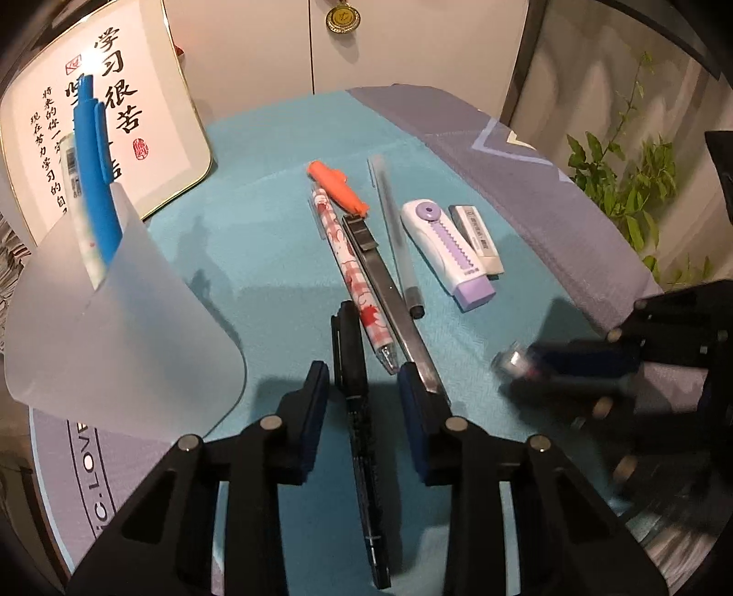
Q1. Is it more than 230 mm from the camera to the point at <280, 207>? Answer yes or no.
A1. no

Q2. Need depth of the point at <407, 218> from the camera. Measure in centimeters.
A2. 17 cm

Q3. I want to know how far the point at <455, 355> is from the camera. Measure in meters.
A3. 0.13 m

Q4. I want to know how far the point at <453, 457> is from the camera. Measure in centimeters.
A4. 7 cm

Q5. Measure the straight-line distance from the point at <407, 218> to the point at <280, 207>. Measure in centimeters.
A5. 9 cm

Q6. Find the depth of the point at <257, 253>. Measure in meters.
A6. 0.16 m

